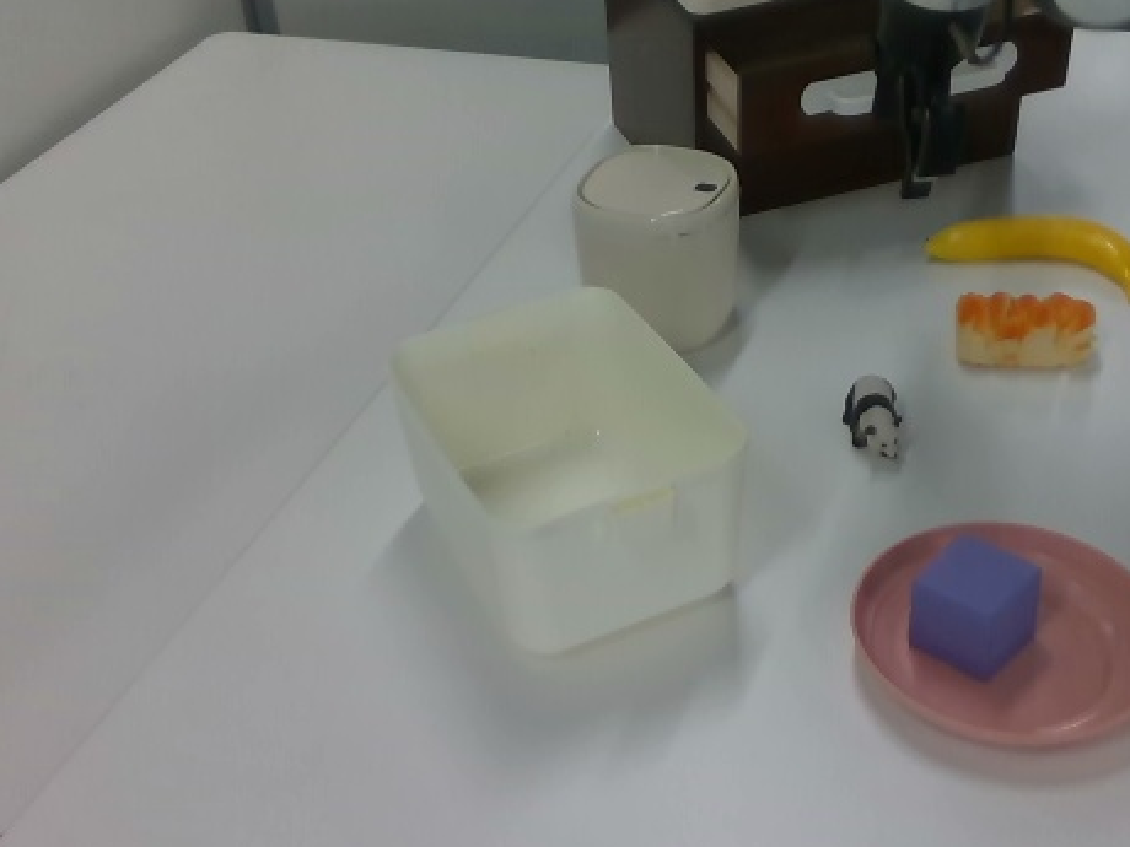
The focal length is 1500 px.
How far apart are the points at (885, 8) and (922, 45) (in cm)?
3.7
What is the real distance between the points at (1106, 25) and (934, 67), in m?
0.177
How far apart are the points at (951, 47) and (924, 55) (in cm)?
1.9
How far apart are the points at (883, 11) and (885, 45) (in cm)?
2.4
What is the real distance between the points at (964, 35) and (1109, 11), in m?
0.168
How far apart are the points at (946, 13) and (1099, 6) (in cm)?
17.9
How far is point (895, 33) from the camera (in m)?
1.050
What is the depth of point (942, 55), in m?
1.049
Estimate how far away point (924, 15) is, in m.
1.027
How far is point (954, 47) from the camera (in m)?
1.047
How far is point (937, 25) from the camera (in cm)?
102.8
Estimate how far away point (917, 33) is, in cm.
103.7
